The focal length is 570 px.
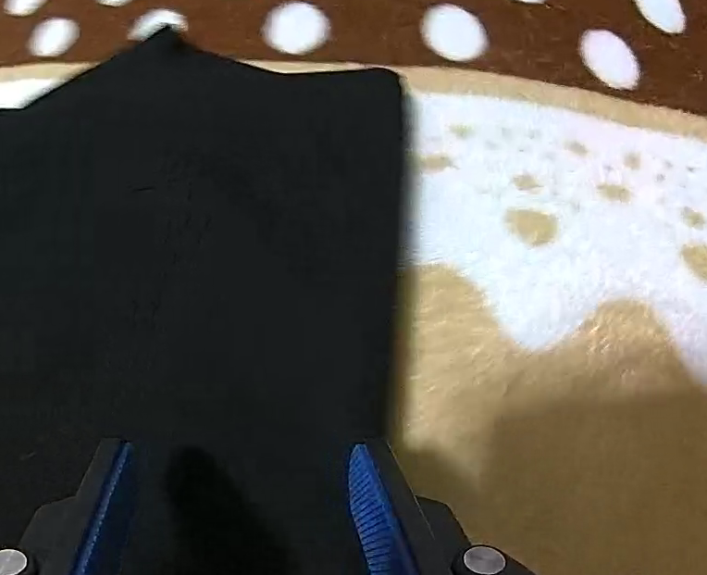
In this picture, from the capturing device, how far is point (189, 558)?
130 mm

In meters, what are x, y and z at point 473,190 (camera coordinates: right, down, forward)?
(0.039, -0.031, 0.180)

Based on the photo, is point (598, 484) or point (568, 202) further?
point (568, 202)

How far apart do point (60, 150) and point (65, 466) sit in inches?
4.44

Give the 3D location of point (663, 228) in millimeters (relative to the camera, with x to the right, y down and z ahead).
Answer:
(104, -20, 168)

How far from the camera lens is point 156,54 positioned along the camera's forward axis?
7.84 inches

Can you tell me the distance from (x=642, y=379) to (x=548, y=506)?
4.6 centimetres

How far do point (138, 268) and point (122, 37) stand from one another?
0.135 metres

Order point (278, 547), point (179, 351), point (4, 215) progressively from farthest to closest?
1. point (4, 215)
2. point (179, 351)
3. point (278, 547)

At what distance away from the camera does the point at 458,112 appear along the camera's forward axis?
0.192 metres

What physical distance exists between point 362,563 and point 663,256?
129mm

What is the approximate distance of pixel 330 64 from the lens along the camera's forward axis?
0.677ft

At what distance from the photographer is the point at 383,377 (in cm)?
15.0

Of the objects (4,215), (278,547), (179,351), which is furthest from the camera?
(4,215)

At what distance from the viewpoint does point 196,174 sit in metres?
0.172

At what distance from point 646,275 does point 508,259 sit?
0.046 m

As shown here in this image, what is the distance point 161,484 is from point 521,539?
0.321 ft

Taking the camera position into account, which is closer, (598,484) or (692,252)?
(598,484)

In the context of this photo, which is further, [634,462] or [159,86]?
[159,86]

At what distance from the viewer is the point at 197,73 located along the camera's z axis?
193mm

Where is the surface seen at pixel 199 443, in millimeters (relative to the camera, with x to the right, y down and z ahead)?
(-40, 42, 142)

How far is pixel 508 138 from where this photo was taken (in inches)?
7.32

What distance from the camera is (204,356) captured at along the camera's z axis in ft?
0.497
